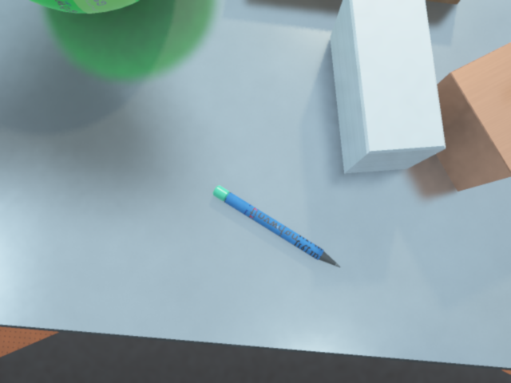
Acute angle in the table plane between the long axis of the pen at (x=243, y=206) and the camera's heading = 57 deg
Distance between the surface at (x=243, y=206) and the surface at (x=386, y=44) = 125mm
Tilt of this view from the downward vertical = 8 deg
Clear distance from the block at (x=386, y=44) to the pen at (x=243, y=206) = 50mm
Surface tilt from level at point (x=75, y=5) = 81 deg
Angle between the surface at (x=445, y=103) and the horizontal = 90 deg
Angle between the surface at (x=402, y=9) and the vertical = 90 deg
